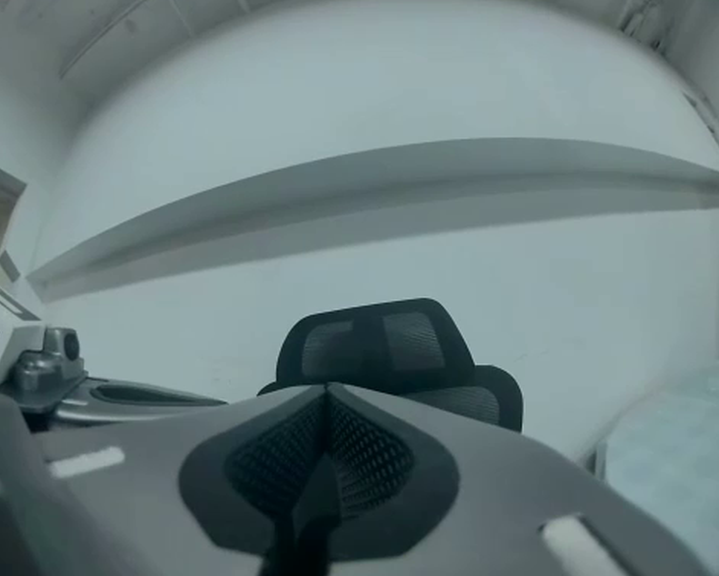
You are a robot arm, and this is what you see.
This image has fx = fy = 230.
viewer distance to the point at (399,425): 0.070 metres.
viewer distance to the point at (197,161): 0.512 metres.
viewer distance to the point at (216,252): 0.624 metres.
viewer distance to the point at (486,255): 0.585 metres.
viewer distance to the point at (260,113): 0.529 metres.
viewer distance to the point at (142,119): 0.617 metres.
